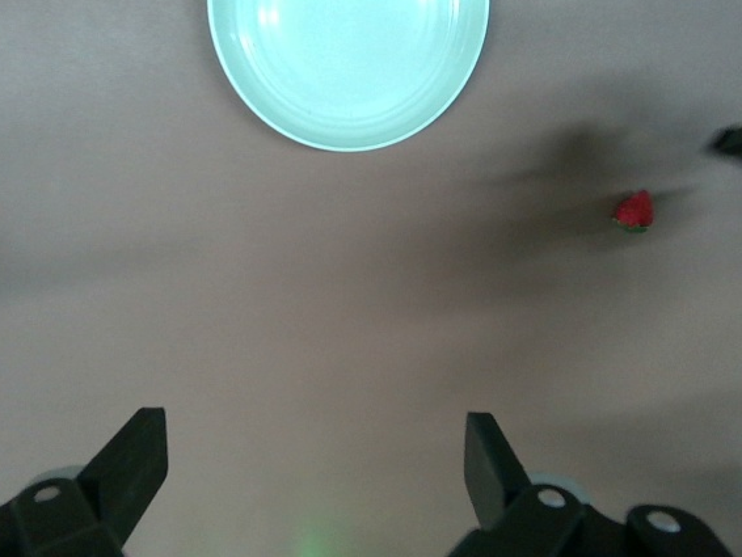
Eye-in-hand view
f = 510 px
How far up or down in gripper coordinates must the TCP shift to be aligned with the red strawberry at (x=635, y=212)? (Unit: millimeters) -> up 68mm
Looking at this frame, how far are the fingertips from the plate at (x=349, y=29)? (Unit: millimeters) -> 315mm
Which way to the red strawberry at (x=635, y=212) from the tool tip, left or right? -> right
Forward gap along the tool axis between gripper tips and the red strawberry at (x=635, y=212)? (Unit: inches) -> 11.2in
